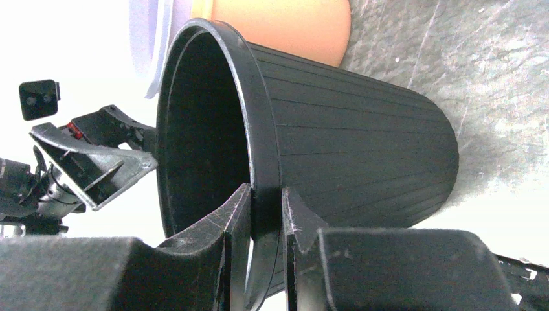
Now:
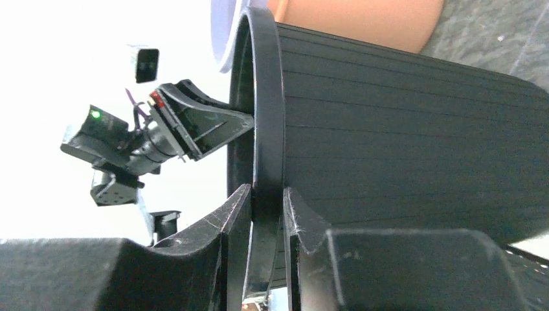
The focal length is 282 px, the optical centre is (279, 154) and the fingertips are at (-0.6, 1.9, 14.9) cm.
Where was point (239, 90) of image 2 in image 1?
[168, 108]
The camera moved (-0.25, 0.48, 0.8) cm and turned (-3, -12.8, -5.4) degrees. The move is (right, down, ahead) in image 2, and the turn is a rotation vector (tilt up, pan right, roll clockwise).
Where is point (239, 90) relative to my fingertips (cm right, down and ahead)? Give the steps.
Match in image 1: (168, 108)
Lens distortion: small
With the camera's turn undone = (168, 108) rotated by (3, 12.8, 5.4) degrees = (240, 89)
Parallax in x = 240 - 239 = 1 px, too small to triangulate
Estimated depth: about 33.4 cm
Right of the camera = (x - centre x) * depth / focal length = (239 - 279) * 33.4 / 282 = -4.7 cm
Down from the camera = (y - centre y) * depth / focal length = (90 - 154) * 33.4 / 282 = -7.6 cm
Offset = (right, down, depth) - fingertips = (-4.7, -7.6, 33.4) - (-0.6, 1.9, 14.9) = (-4.1, -9.5, 18.5) cm
Is that point where the fingertips would close? no
